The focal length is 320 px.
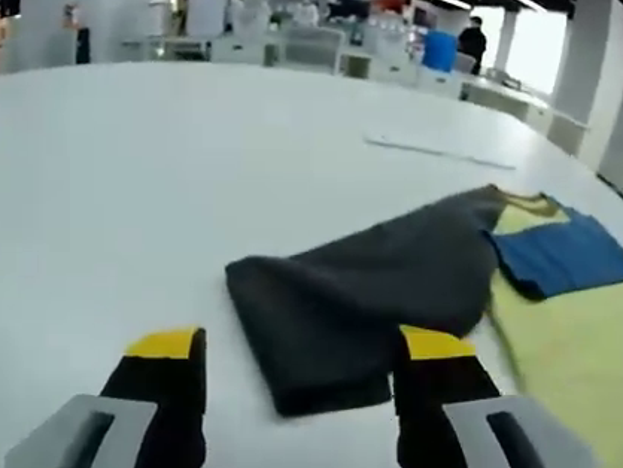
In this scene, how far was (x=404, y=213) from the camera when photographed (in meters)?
0.312

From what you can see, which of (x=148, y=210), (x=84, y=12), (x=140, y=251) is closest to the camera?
(x=140, y=251)

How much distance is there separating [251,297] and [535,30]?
6437mm

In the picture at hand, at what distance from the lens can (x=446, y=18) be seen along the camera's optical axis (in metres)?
5.289

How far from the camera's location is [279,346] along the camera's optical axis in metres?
0.164

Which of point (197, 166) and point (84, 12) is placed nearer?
point (197, 166)

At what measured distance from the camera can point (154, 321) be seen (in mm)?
171

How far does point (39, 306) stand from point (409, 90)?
1.040 m

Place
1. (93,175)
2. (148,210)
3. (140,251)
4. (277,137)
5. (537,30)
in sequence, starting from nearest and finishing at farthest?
1. (140,251)
2. (148,210)
3. (93,175)
4. (277,137)
5. (537,30)

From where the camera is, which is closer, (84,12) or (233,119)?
(233,119)

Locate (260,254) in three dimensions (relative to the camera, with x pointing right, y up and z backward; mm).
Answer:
(-38, -15, -236)

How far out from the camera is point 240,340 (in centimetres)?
17.5

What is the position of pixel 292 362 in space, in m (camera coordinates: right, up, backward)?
(-0.009, -0.068, -0.157)

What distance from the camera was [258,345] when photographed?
16.5 centimetres

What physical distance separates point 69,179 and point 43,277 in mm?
152

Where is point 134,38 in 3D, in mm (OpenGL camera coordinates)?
(-1433, 1548, -1901)

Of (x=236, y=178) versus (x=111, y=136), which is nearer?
(x=236, y=178)

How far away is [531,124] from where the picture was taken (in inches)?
92.64

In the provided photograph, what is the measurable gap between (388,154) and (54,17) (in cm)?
286.2

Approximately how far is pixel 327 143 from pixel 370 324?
1.009 feet

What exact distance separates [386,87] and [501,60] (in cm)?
599.0

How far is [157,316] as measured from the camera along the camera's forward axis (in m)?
0.174

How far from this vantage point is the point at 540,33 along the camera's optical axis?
3.599 m
